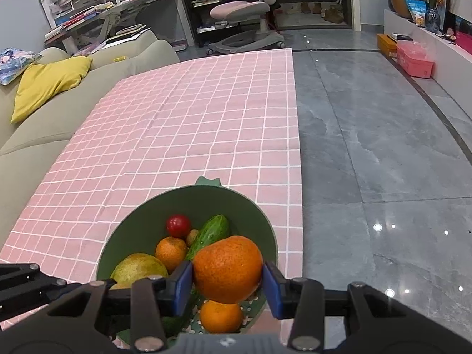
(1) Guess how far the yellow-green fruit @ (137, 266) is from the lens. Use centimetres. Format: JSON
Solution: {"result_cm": 25.6}
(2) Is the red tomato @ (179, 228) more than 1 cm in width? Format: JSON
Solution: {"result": true}
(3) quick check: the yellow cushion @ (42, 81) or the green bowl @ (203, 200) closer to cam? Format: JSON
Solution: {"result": "green bowl"}
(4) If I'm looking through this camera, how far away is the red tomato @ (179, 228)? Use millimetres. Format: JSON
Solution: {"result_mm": 322}
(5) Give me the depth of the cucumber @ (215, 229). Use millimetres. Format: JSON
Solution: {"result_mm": 309}
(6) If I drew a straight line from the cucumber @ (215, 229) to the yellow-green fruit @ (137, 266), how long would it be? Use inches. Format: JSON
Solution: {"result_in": 3.9}
